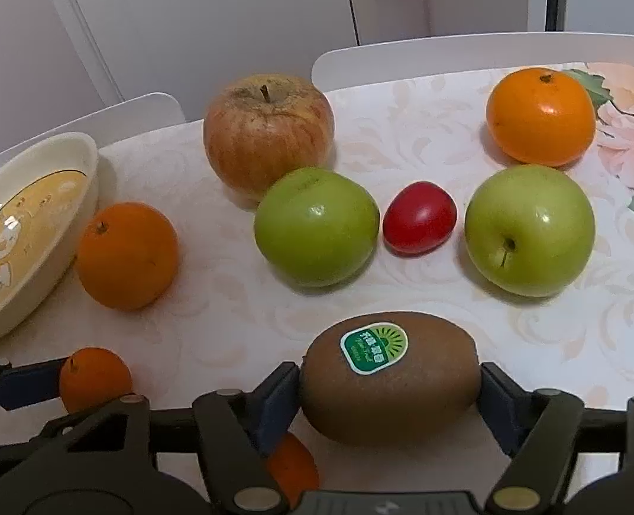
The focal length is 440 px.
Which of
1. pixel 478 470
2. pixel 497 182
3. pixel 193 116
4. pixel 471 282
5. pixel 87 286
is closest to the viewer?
pixel 478 470

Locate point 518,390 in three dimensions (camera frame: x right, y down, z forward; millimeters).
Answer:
(51, 34, 101)

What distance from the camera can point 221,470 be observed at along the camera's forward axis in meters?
0.066

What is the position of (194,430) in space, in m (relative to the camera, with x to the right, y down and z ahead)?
(-0.028, 0.038, 0.090)

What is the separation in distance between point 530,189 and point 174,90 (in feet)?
4.317

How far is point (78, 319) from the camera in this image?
23.3 cm

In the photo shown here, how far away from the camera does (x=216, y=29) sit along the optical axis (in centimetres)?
109.7

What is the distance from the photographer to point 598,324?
0.515 ft

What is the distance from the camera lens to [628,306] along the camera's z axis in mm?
157

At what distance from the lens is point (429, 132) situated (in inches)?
10.15

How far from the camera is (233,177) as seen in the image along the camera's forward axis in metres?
0.221

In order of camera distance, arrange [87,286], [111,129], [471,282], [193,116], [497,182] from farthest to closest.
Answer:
[193,116] → [111,129] → [87,286] → [471,282] → [497,182]

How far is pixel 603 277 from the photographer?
0.170 meters

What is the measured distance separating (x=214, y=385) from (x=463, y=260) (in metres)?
0.126

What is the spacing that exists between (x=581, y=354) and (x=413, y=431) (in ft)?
0.289

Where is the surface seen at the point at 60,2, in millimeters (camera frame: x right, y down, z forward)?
(-787, -733, 970)

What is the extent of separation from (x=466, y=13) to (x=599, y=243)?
0.524 m

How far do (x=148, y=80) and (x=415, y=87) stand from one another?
3.908 ft

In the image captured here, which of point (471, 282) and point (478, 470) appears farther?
point (471, 282)

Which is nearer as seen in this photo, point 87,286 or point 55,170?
point 87,286

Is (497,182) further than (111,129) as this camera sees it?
No

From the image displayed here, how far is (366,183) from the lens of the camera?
24.2 cm

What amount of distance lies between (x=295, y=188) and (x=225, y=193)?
0.320 feet
